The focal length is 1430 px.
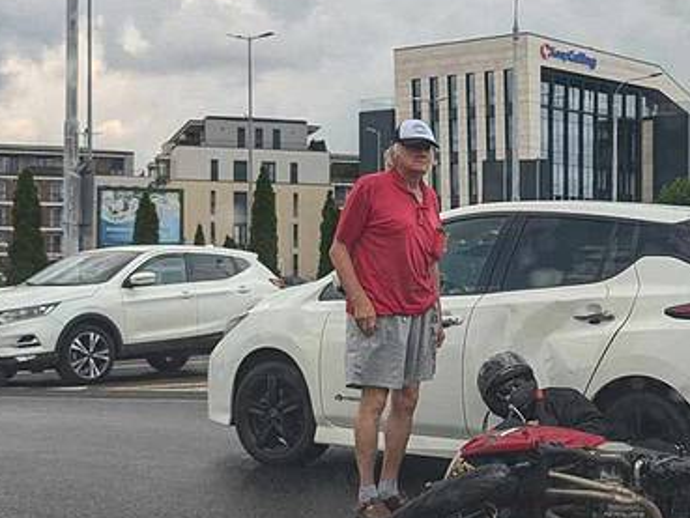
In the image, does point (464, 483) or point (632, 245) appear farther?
point (632, 245)

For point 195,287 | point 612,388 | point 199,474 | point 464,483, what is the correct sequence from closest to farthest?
point 464,483 < point 612,388 < point 199,474 < point 195,287

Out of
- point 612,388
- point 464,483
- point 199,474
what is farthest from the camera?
point 199,474

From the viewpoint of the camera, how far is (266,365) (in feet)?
27.3

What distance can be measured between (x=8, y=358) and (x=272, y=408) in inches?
308

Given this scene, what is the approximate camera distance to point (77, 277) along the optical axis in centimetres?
1638

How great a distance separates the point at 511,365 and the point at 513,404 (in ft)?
0.73

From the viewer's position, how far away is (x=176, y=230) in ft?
212

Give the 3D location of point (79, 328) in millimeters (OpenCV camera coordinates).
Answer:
(-2896, 756, 15713)

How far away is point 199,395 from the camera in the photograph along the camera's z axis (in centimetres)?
1405

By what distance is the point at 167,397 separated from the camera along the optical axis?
13.6 meters

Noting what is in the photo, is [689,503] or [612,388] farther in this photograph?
[612,388]

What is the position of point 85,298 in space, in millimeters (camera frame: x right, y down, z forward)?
(-2858, 433, 15838)

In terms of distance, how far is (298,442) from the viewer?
822cm

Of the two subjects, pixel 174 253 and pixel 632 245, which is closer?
pixel 632 245

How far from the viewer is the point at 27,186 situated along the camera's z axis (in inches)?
2022

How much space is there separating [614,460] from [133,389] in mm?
9933

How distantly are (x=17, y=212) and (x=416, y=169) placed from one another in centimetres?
4402

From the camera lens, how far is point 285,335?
8180 millimetres

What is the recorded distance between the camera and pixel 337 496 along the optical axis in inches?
290

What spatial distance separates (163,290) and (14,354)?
1.89 metres

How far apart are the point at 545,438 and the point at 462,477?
44cm

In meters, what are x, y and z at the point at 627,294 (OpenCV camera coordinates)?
(1.32, 0.17, 6.69)
